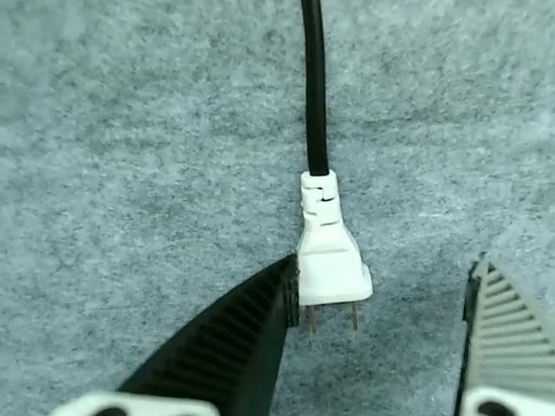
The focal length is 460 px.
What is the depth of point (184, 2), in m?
0.10
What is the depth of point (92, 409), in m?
0.07
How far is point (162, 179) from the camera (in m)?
0.12
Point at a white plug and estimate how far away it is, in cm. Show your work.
Location: (334, 273)
Opposite edges: (330, 170), (336, 302)
Span in the image = √((336 - 330)² + (302 - 170)²) = 132 px
Physical span ≈ 3.6 cm
Depth = focal length × physical span / span in the image = 460 × 3.6 / 132 = 12.5 cm
